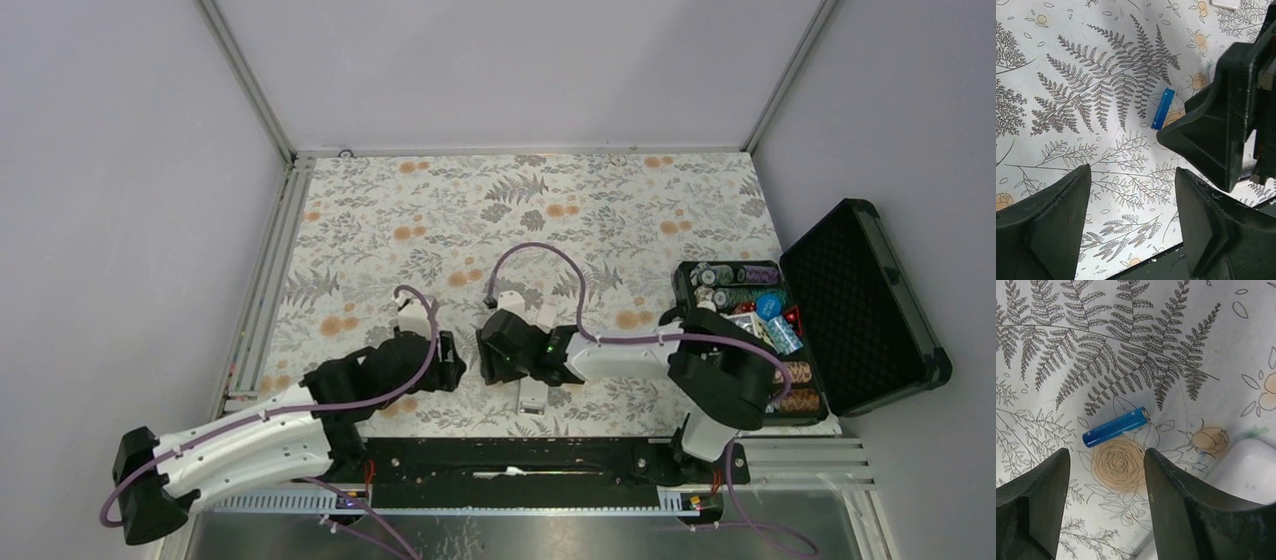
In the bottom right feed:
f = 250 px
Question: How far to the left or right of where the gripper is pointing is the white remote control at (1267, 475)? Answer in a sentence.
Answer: In the left-right direction, the white remote control at (1267, 475) is displaced from the claw by 3.0in to the right.

